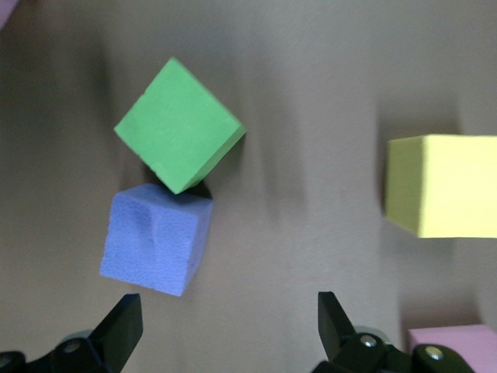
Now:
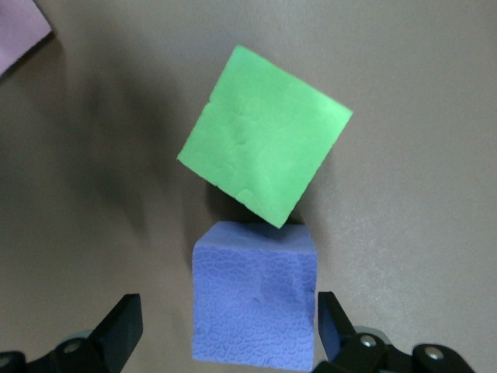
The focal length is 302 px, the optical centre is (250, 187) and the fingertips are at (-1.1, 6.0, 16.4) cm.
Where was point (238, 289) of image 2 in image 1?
[140, 231]
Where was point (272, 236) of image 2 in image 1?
[178, 200]
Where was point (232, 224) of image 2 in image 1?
[156, 187]
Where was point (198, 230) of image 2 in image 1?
[131, 187]
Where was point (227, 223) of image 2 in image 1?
[153, 186]
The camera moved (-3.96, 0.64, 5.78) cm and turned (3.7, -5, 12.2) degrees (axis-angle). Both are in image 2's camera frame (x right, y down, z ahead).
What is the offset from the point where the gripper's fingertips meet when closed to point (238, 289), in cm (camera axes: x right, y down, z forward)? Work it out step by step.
Match in image 1: (140, 231)
Lens distortion: small
Corrected for the turn = (140, 231) rotated by (-3.7, 5, -12.2) degrees = (181, 269)
Disparity in x = 181 - 238 = -57 px
Pixels from centre = 181 - 250 = -69 px
Depth = (focal length × move right - pixels from centre × move ahead) / disparity = (302 × (-3.96) - (-69) × 5.78) / (-57) = (-1195.92 - (-398.82)) / (-57) = -797.1 / (-57) = 14.0 cm
Right of the camera = (x - centre x) × depth / focal length = (238 - 250) × 14.0 / 302 = -0.6 cm
Down from the camera = (y - centre y) × depth / focal length = (289 - 187) × 14.0 / 302 = 4.7 cm
Offset = (right, down, depth) - fingertips = (-0.6, 4.7, 14.0) - (-1.1, 6.0, 16.4) = (0.5, -1.3, -2.4) cm
Between the fingers? maybe
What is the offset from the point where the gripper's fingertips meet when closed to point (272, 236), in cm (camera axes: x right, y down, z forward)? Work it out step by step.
Match in image 1: (178, 200)
Lens distortion: small
Corrected for the turn = (178, 200) rotated by (-3.7, 5, -12.2) degrees = (211, 231)
Disparity in x = 211 - 272 = -61 px
Pixels from centre = 211 - 250 = -39 px
Depth = (focal length × move right - pixels from centre × move ahead) / disparity = (302 × (-3.96) - (-39) × 5.78) / (-61) = (-1195.92 - (-225.42)) / (-61) = -970.5 / (-61) = 15.9 cm
Right of the camera = (x - centre x) × depth / focal length = (272 - 250) × 15.9 / 302 = 1.2 cm
Down from the camera = (y - centre y) × depth / focal length = (236 - 187) × 15.9 / 302 = 2.6 cm
Offset = (right, down, depth) - fingertips = (1.2, 2.6, 15.9) - (-1.1, 6.0, 16.4) = (2.3, -3.4, -0.5) cm
Between the fingers? no
